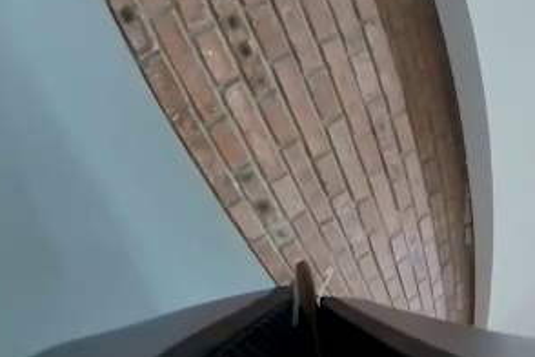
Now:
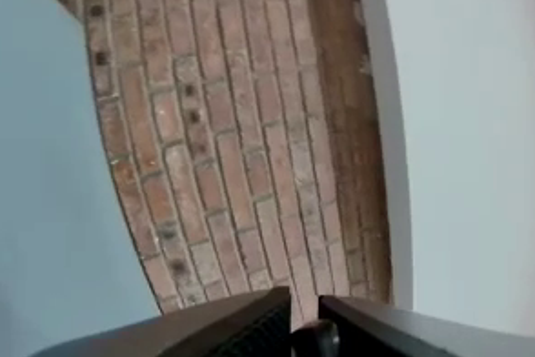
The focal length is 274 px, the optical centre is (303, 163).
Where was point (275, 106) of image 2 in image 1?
[327, 19]
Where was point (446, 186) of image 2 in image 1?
[519, 78]
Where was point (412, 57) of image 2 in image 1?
out of view
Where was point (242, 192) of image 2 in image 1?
[312, 118]
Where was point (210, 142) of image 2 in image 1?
[268, 73]
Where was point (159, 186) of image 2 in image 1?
[226, 131]
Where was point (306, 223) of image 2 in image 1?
[380, 138]
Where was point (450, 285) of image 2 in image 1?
[527, 181]
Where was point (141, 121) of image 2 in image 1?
[190, 68]
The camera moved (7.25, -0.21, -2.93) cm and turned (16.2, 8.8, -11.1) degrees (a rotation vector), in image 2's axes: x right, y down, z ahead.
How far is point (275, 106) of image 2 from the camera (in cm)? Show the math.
Same point in image 1: (327, 19)
Lens distortion: too large to triangulate
Estimated depth ≈ 65.8 cm
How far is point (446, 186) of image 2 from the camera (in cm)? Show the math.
Same point in image 1: (519, 78)
Lens distortion: too large to triangulate
Estimated depth ≈ 72.5 cm
